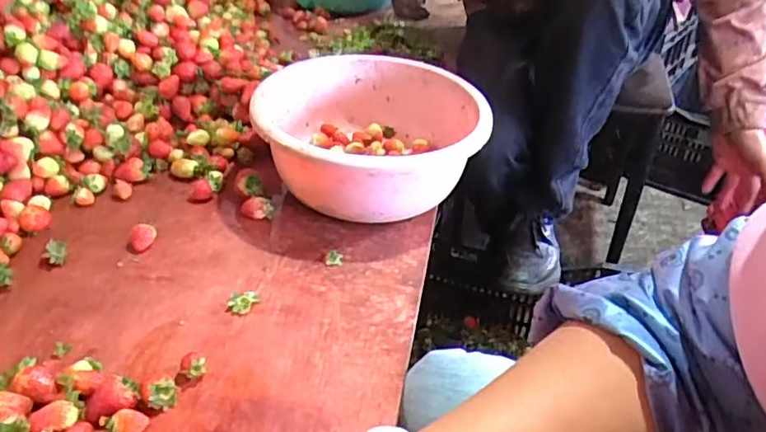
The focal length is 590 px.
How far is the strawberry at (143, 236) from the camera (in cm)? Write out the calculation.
Edges: (142, 223), (142, 252)
Physical size: about 3.0 cm
Apparent size = 252 - 223 = 29 px
Depth = focal length * physical size / apparent size = 590 * 3.0 / 29 = 61.0 cm
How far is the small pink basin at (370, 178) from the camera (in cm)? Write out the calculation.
Edges: (251, 125), (493, 125)
Physical size: about 28.5 cm
Apparent size = 493 - 251 = 242 px
Depth = focal length * physical size / apparent size = 590 * 28.5 / 242 = 69.5 cm
